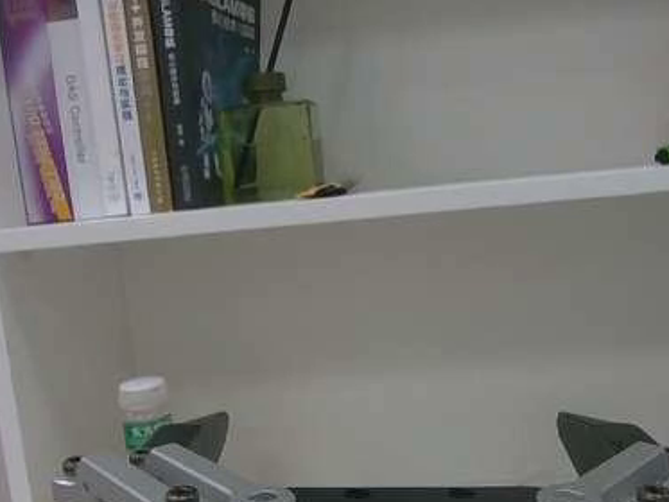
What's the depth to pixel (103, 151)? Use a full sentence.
In camera coordinates, pixel (103, 151) has a depth of 0.609 meters.

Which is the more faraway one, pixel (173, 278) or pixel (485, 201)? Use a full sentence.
Given pixel (173, 278) and pixel (485, 201), the farther one from the lens is pixel (173, 278).

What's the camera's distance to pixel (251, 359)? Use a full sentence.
Pixel (251, 359) is at a depth of 0.811 meters.

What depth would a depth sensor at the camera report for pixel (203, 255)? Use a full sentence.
The camera is separated from pixel (203, 255) by 0.803 meters.

